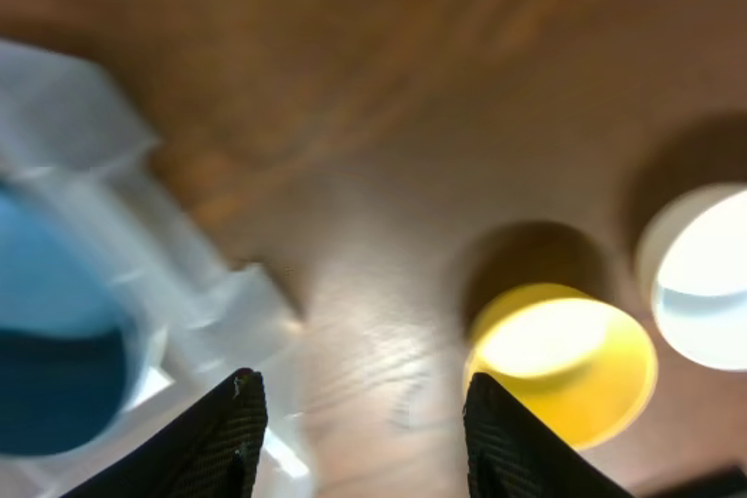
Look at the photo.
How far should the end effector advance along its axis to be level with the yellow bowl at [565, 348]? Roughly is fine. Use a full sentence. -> The gripper's remaining advance to be level with the yellow bowl at [565, 348] is 21 cm.
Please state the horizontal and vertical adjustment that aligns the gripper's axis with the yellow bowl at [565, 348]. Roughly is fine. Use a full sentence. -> Aligning the claw with the yellow bowl at [565, 348] in the gripper's frame takes 15 cm right and 14 cm down.
